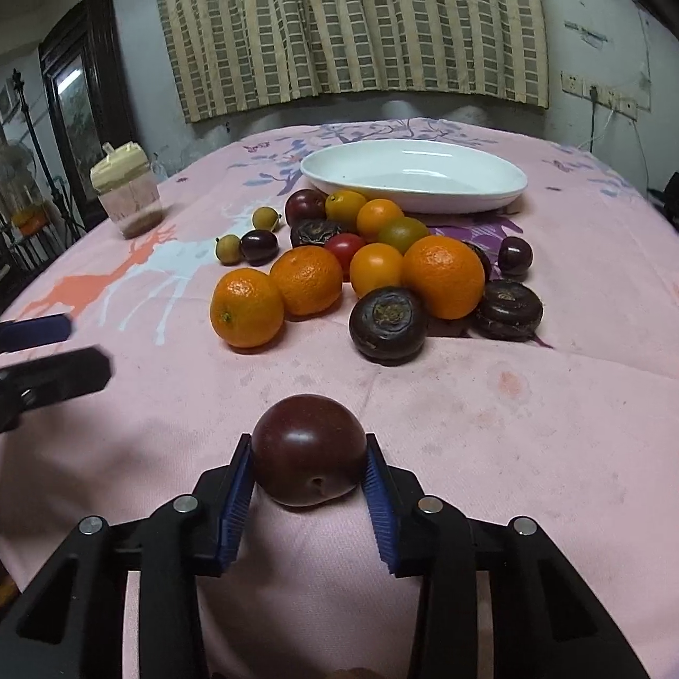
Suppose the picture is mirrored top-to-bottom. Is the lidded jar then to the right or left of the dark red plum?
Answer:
left
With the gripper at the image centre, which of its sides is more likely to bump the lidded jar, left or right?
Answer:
left
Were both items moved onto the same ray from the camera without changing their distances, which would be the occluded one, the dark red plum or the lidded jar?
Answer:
the lidded jar
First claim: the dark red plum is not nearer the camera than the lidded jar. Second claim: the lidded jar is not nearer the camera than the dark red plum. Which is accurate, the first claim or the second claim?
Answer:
the second claim
